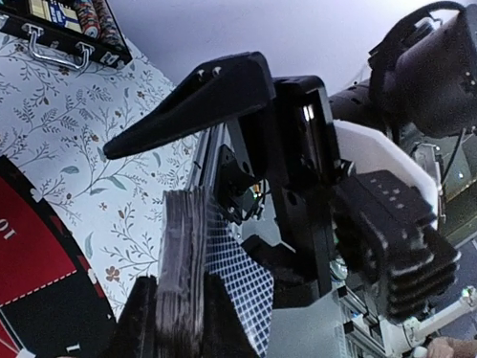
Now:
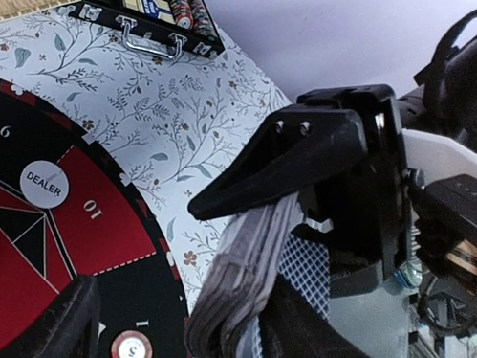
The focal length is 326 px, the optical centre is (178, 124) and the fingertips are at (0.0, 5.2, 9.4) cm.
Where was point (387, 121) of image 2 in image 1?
[316, 111]
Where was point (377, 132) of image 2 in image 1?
[305, 122]
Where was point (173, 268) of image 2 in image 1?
[96, 286]
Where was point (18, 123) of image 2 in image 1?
out of view
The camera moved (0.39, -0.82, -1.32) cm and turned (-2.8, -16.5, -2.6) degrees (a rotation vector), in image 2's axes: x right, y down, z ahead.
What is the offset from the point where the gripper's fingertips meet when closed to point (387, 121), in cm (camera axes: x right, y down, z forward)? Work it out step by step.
Same point in image 1: (316, 111)
Lens distortion: too large to triangulate
Depth ≈ 12.8 cm
Right of the camera ≈ 9.6 cm
Down from the camera ≈ -0.1 cm
From the fingertips = (right, down, depth) − fingertips = (9.6, -0.1, 12.8) − (0.0, 5.2, 9.4) = (9.6, -5.3, 3.4) cm
Between the fingers? no
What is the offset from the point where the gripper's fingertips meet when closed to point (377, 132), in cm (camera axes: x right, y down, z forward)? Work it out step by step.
Same point in image 1: (305, 122)
Lens distortion: too large to triangulate
Depth ≈ 12.7 cm
Right of the camera ≈ 8.9 cm
Down from the camera ≈ 0.4 cm
From the fingertips = (right, down, depth) − fingertips = (8.9, 0.4, 12.7) − (0.0, 5.2, 9.4) = (8.9, -4.8, 3.3) cm
Between the fingers? no
